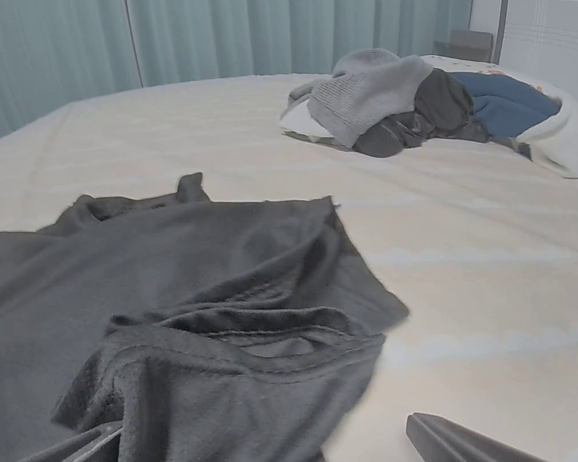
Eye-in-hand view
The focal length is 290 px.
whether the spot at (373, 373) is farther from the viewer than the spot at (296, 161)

No

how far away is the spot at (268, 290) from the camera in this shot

14.5 centimeters

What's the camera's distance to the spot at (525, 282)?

17.8 centimeters

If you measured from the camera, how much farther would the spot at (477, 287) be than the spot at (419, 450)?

9.4 centimeters

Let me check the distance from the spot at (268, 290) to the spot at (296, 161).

22.2 centimeters

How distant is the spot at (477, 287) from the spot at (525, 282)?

4.5 centimeters

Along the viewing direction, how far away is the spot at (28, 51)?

118.8 centimeters

